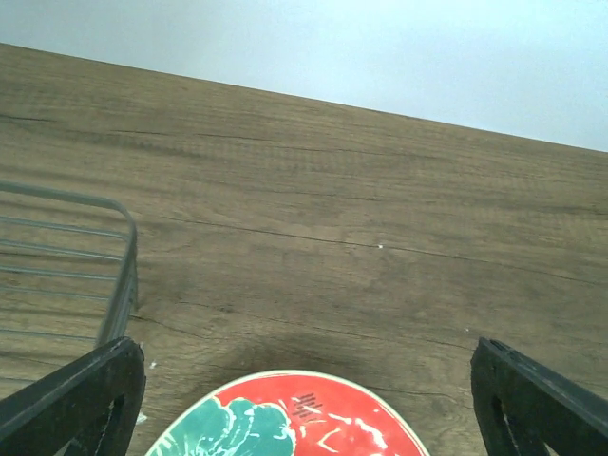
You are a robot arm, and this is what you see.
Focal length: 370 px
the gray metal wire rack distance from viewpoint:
29.8 centimetres
